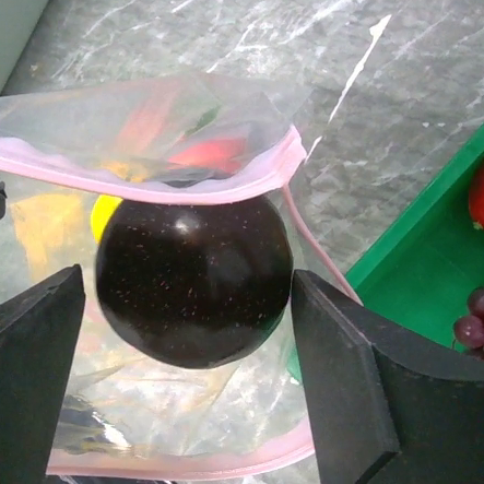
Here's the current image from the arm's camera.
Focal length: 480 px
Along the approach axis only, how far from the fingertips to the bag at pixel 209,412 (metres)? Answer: 0.053 m
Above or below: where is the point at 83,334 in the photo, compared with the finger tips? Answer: below
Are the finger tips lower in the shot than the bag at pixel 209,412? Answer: no
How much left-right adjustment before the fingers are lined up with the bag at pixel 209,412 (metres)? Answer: right 0.008 m
